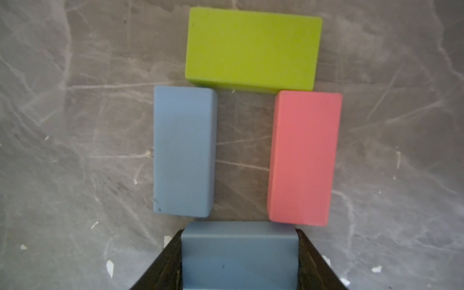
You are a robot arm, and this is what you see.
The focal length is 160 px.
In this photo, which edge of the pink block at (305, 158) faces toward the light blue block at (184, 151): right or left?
left
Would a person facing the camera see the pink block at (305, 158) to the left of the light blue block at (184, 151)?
yes
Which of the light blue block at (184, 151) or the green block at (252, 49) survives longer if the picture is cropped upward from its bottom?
the green block
